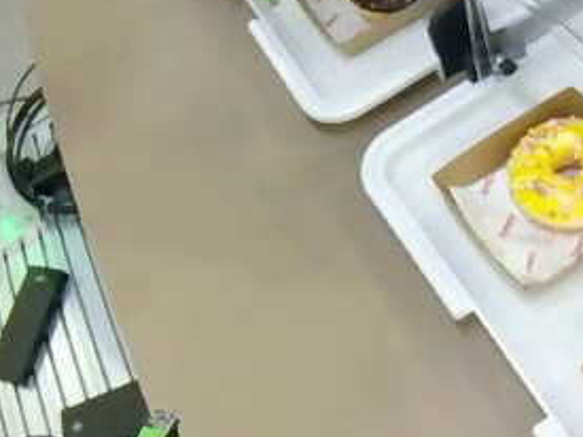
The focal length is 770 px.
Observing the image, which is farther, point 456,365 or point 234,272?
point 234,272

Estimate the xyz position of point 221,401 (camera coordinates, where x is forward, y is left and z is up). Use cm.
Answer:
(60.9, 5.8, -14.7)

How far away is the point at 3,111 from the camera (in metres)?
1.14

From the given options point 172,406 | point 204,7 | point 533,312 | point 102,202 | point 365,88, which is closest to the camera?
point 533,312

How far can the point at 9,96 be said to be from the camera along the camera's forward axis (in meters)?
2.30

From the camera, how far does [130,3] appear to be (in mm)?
915

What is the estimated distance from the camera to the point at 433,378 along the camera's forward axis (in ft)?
1.82

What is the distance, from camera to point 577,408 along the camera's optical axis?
1.611 feet

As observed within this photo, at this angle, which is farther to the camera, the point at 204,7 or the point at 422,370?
the point at 204,7

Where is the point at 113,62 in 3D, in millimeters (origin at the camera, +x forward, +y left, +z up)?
(867, 208, 180)

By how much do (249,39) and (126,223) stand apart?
23.4 cm

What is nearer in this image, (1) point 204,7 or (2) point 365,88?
(2) point 365,88

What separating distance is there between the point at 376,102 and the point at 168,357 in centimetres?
28.5

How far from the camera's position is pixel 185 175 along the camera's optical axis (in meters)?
0.74

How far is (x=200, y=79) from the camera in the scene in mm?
799

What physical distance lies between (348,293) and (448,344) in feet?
0.31

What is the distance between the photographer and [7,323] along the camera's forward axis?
2.966 ft

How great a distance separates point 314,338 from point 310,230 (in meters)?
0.10

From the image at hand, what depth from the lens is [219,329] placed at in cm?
64.3

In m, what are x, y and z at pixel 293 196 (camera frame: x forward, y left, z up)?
(0.680, -0.002, 0.020)

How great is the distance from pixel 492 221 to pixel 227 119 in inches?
11.67

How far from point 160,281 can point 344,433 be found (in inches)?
9.05

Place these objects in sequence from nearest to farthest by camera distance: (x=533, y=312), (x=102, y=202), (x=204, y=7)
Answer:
(x=533, y=312)
(x=102, y=202)
(x=204, y=7)
